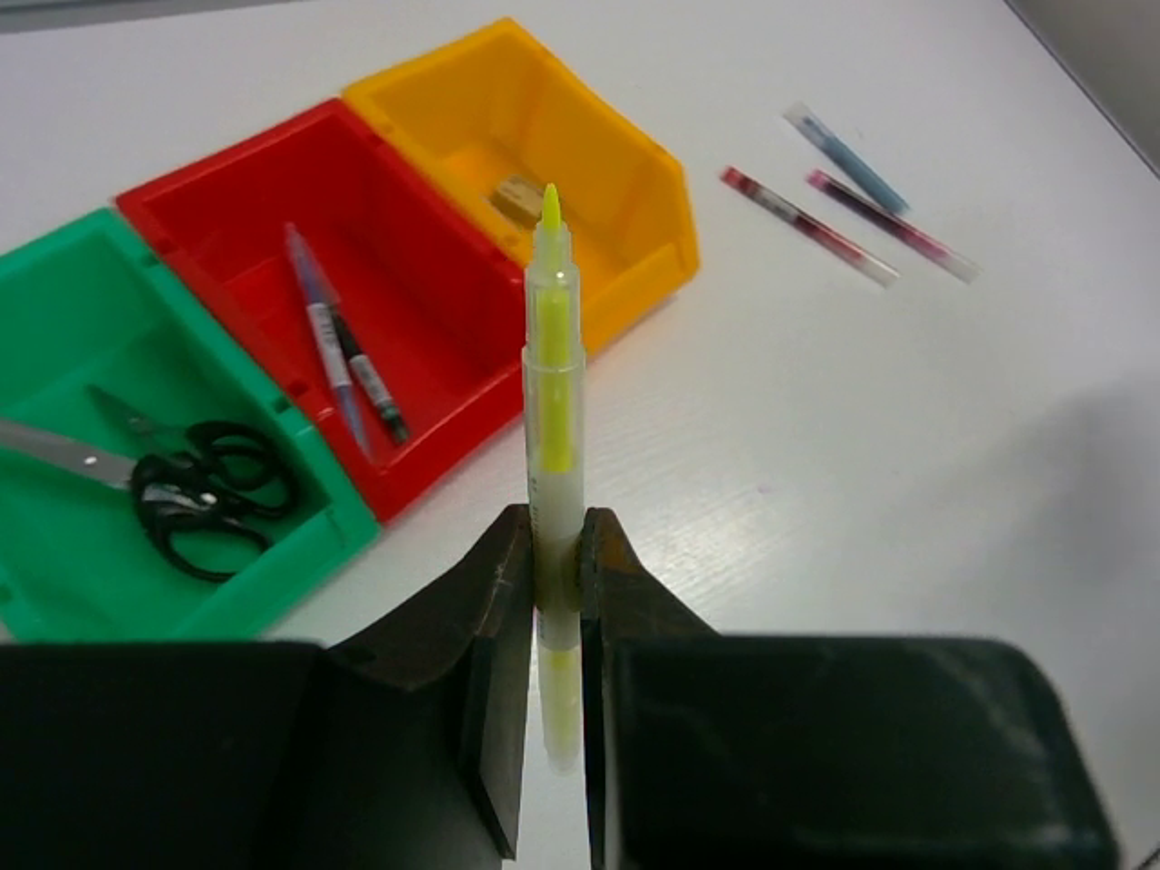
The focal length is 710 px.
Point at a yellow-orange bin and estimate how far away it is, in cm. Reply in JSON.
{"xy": [626, 164], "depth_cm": 39.3}
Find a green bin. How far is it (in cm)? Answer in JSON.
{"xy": [109, 272], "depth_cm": 30.0}
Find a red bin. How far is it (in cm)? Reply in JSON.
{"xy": [218, 193], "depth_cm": 32.0}
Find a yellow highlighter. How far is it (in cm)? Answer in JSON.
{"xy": [553, 363], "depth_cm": 11.6}
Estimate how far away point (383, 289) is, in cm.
38.9
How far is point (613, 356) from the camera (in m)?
0.416
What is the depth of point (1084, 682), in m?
0.401
